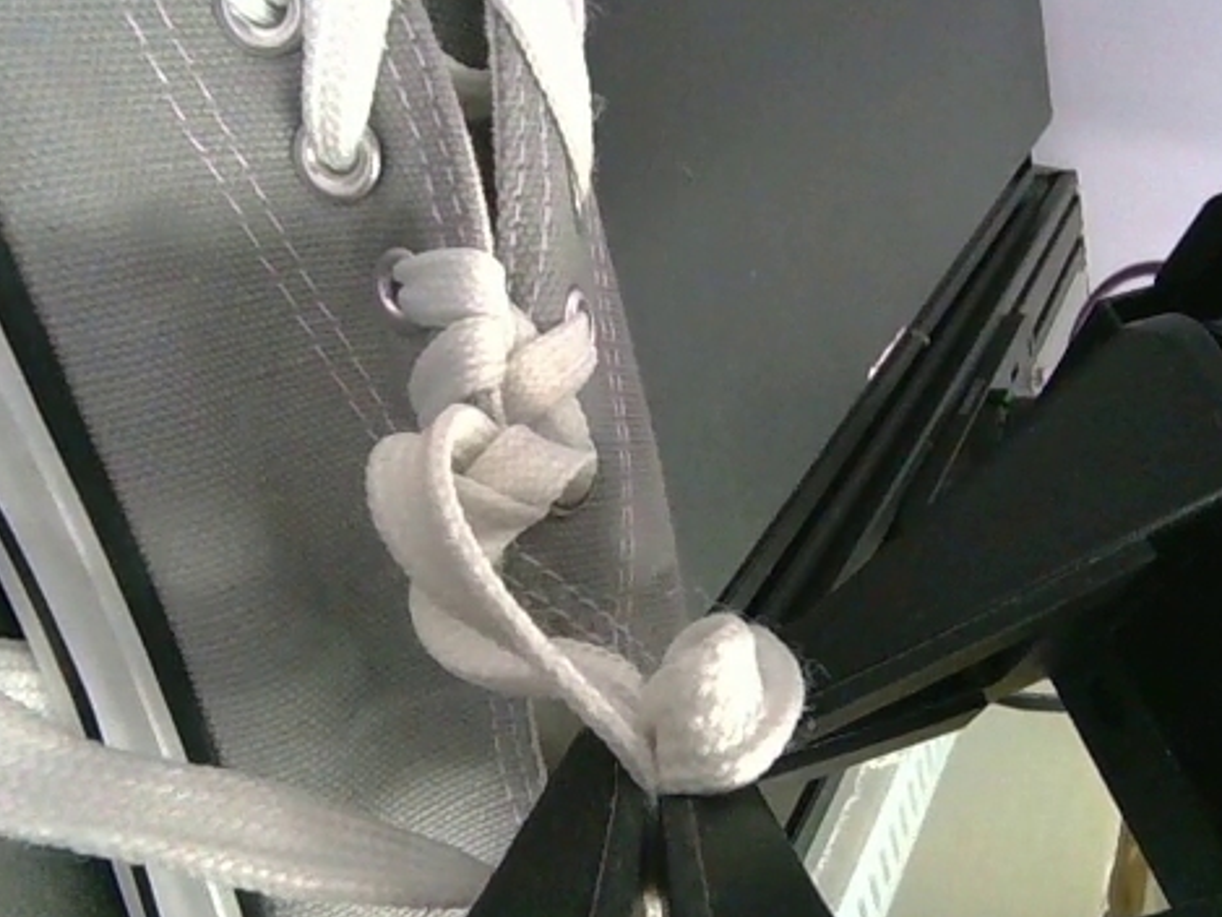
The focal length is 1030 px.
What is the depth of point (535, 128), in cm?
10.8
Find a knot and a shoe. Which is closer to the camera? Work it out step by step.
Knot: at (725, 694), depth: about 8.1 cm
Shoe: at (267, 368), depth: about 11.1 cm
Comparison: 8.1 < 11.1
Closer to the camera: knot
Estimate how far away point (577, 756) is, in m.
0.082
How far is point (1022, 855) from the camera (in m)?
0.540
